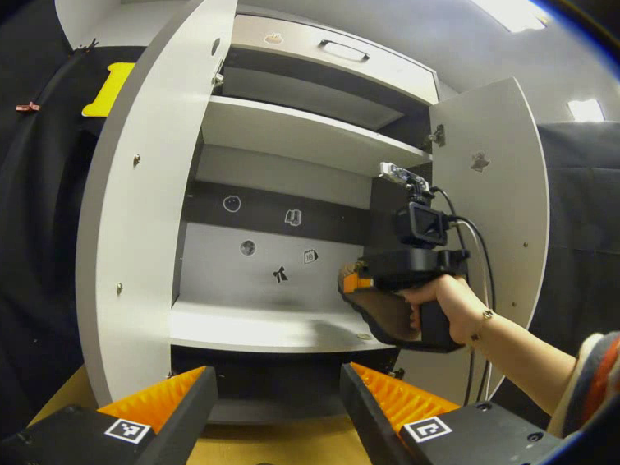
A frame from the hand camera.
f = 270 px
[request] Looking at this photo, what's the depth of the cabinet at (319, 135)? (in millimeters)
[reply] approximately 543 mm
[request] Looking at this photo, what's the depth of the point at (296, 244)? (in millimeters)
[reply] approximately 728 mm
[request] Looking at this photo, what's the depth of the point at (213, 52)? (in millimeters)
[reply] approximately 287 mm
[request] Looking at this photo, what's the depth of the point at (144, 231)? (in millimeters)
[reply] approximately 201 mm
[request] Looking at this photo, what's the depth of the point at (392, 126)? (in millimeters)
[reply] approximately 716 mm
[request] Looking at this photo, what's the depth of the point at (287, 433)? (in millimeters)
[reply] approximately 470 mm
